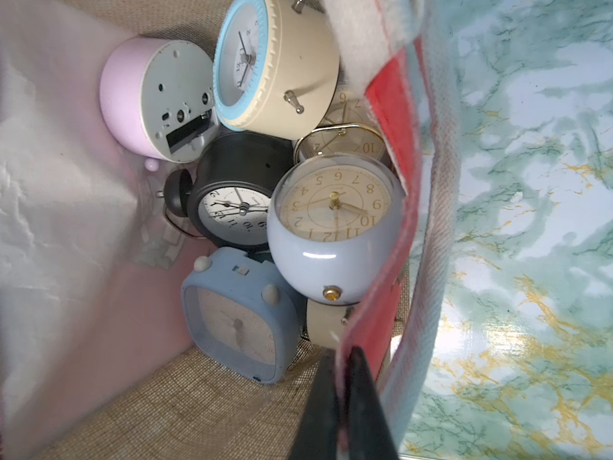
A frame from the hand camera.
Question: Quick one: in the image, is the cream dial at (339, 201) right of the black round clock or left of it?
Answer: right

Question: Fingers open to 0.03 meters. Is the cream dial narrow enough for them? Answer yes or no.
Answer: No.

